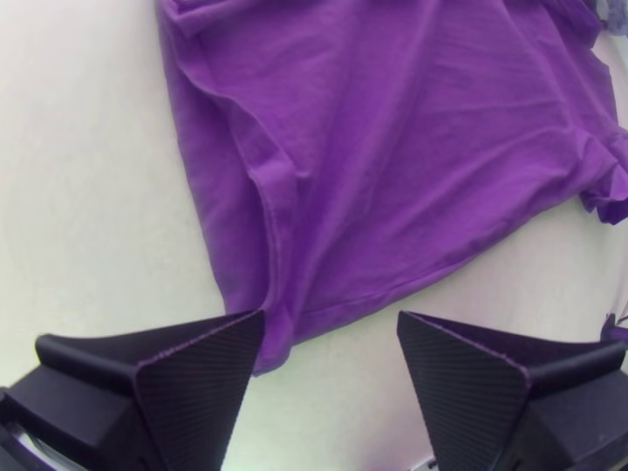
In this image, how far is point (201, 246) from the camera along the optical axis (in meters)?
0.138

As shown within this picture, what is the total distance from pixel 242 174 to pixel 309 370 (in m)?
0.106

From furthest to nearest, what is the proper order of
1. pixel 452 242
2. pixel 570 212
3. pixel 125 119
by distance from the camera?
pixel 570 212, pixel 452 242, pixel 125 119

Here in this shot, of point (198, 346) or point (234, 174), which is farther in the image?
point (234, 174)

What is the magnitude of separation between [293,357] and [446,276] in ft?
0.329

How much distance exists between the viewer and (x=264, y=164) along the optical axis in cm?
12.8

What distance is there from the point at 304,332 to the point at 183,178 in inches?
3.82

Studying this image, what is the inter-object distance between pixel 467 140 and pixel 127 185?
200 mm

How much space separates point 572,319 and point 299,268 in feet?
0.923

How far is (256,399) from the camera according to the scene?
0.467 feet

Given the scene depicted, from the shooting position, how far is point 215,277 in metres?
0.137

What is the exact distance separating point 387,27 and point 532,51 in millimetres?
151

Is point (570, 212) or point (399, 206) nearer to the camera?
point (399, 206)

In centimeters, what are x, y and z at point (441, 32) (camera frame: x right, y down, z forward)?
(8.7, -14.3, 16.1)

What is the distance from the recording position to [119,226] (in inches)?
5.05

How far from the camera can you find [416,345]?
88mm

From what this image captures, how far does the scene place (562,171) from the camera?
0.169m

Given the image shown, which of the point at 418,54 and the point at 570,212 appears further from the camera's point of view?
the point at 570,212

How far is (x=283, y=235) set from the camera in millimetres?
122

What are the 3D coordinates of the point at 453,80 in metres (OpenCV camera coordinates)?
(0.092, -0.105, 0.167)

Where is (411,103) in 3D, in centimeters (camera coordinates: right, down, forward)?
(5.5, -7.7, 15.6)

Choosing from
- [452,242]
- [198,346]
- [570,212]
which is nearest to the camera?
[198,346]

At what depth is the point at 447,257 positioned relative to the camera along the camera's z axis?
0.532ft
